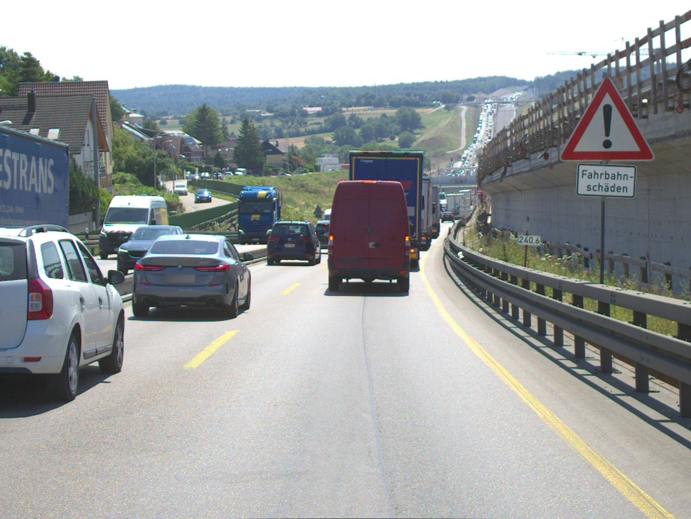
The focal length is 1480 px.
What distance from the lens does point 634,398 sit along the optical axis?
1413 cm

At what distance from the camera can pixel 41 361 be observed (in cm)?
1172

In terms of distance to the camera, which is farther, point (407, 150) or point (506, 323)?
point (407, 150)

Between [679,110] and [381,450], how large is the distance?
19193 millimetres

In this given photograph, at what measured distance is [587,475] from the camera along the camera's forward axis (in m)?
9.48

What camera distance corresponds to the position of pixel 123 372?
598 inches

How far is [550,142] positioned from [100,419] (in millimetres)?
41401

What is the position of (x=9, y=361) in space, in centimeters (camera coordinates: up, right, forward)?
(-80, -264, 1164)

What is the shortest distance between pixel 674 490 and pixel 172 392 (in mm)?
6253

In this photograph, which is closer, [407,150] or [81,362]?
[81,362]

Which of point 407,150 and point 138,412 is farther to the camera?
point 407,150

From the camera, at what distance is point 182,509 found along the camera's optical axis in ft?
26.8

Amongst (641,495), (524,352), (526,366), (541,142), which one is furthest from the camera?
(541,142)

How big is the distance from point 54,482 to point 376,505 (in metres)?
2.07

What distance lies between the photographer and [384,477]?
30.3ft

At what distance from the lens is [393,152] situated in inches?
2020

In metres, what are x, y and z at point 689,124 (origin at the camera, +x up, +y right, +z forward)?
(2.54, 6.55, 28.14)

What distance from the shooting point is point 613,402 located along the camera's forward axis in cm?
1370

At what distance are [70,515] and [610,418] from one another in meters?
5.90

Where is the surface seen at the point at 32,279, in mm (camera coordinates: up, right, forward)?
(-158, -2507, 11880)

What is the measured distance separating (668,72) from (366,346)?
12.5 metres

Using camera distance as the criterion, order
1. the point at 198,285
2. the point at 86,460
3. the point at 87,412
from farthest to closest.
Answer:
1. the point at 198,285
2. the point at 87,412
3. the point at 86,460

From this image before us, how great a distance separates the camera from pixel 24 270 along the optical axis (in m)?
11.8
